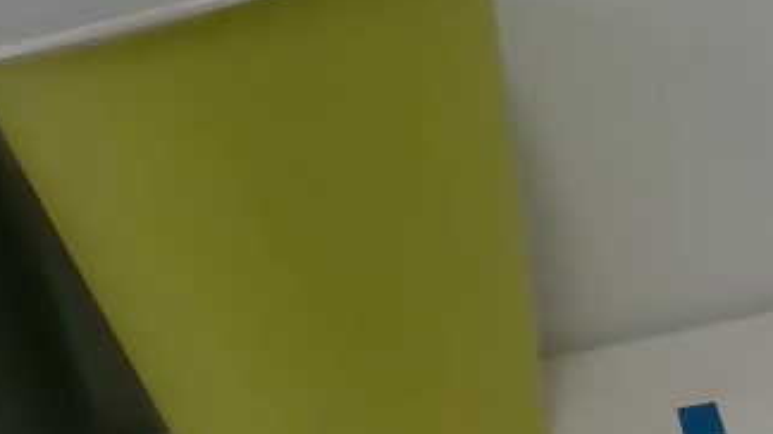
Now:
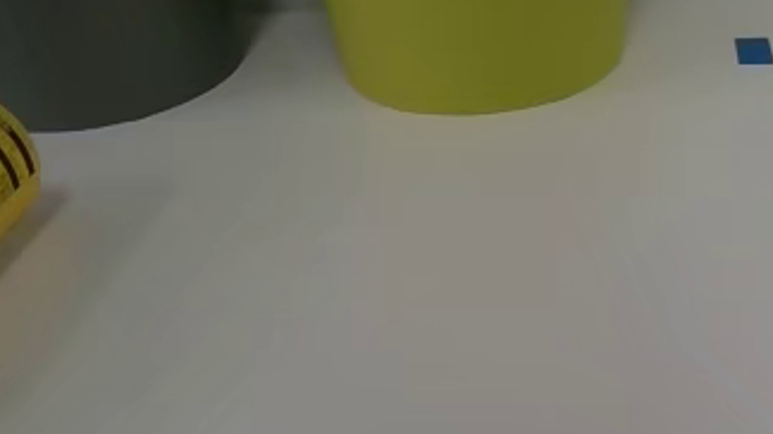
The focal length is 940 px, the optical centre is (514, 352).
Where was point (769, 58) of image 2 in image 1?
[719, 433]
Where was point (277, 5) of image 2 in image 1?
[170, 428]
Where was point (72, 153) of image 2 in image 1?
out of view
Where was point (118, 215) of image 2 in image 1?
out of view
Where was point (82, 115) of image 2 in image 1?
out of view
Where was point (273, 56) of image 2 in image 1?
out of view
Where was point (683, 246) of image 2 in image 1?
out of view
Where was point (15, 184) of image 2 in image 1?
out of view
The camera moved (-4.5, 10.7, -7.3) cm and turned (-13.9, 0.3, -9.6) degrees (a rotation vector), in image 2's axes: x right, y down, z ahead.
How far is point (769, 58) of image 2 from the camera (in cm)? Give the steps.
Same point in image 1: (719, 433)
Lens distortion: small
With the camera's turn undone = (719, 433) rotated by (13.9, -0.3, 9.6) degrees = (717, 238)
Parallax in y = 238 - 58 = 180 px
Pixels from centre = 238 - 352 = -114 px
Depth = (focal length * move down - pixels from centre * move ahead) / parallax = (940 * 10.7 - (-114) * (-7.3)) / 180 = (10058 - 832.2) / 180 = 9225.8 / 180 = 51.3 cm
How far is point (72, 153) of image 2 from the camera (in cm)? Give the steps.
Same point in image 1: out of view, so can't triangulate
Estimated depth: about 47.5 cm
